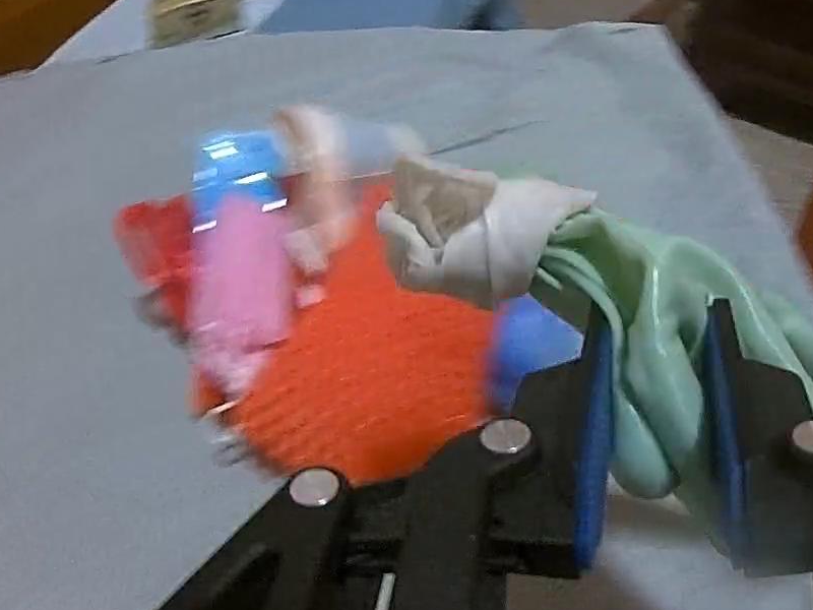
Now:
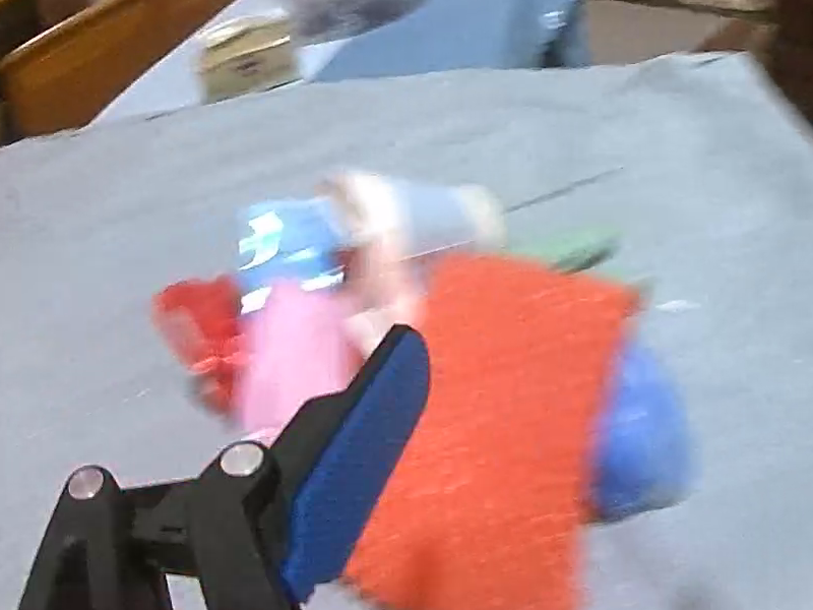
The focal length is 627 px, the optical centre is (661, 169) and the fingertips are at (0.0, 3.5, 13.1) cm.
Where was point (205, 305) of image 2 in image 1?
[161, 223]
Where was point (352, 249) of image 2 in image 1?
[295, 174]
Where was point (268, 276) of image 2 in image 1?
[221, 195]
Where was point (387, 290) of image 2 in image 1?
[325, 207]
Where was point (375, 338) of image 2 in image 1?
[310, 252]
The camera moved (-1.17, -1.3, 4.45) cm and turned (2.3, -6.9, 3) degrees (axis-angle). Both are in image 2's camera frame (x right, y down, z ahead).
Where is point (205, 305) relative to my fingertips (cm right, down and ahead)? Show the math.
In image 1: (161, 223)
Lens distortion: too large to triangulate
Estimated depth ~ 22.8 cm
Right of the camera ~ -21.1 cm
Down from the camera ~ 6.3 cm
From the fingertips = (right, down, depth) - fingertips = (-21.1, 6.3, 22.8) - (0.0, 3.5, 13.1) = (-21.1, 2.8, 9.7) cm
Between the fingers? no
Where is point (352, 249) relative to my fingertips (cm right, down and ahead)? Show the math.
In image 1: (295, 174)
Lens distortion: too large to triangulate
Estimated depth ~ 22.9 cm
Right of the camera ~ -12.5 cm
Down from the camera ~ 3.2 cm
From the fingertips = (right, down, depth) - fingertips = (-12.5, 3.2, 22.9) - (0.0, 3.5, 13.1) = (-12.5, -0.3, 9.8) cm
Between the fingers? no
